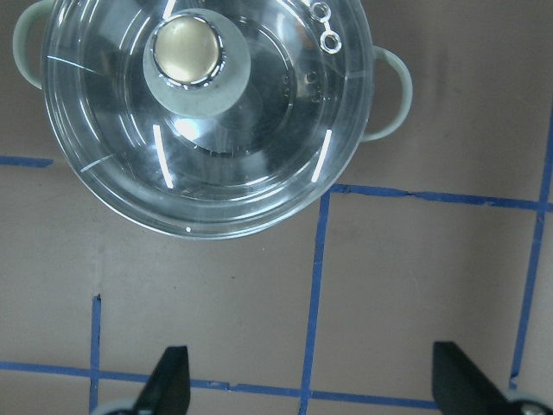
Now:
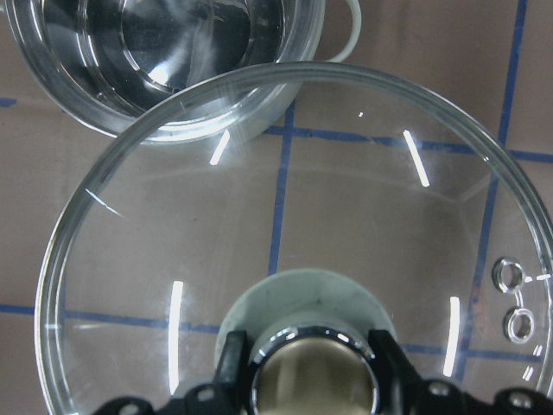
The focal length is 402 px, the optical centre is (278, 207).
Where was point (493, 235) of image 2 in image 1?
[537, 289]
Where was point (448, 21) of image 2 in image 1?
[488, 74]
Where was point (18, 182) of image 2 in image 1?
[55, 242]
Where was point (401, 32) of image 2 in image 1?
[440, 86]
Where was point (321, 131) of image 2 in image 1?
[360, 187]
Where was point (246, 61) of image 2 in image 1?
[287, 124]
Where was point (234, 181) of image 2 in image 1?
[273, 239]
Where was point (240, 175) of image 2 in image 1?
[279, 233]
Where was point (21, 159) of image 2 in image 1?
[58, 219]
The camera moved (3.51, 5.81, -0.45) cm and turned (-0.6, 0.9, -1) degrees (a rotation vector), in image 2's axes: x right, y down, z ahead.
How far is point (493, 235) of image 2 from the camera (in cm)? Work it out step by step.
Same point in image 1: (537, 289)
Lens distortion: small
Corrected for the turn = (537, 289) rotated by (0.6, -0.9, 1) degrees = (526, 288)
Shift in y = 288 − 235 = 53 px
Pixels from centre = 288 − 207 = 81 px
Depth = (focal length × move down − pixels from centre × move ahead) ÷ shift = (402 × 5.81 − 81 × (-0.45)) ÷ 53 = (2335.62 − (-36.45)) ÷ 53 = 2372.07 ÷ 53 = 44.8 cm
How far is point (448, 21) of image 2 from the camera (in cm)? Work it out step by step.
Same point in image 1: (488, 74)
Lens distortion: small
Corrected for the turn = (488, 74) rotated by (0.6, -0.9, 1) degrees = (483, 74)
Shift in y = 74 − 21 = 53 px
Pixels from centre = 74 − 207 = -133 px
Depth = (focal length × move down − pixels from centre × move ahead) ÷ shift = (402 × 5.81 − (-133) × (-0.45)) ÷ 53 = (2335.62 − 59.85) ÷ 53 = 2275.77 ÷ 53 = 42.9 cm
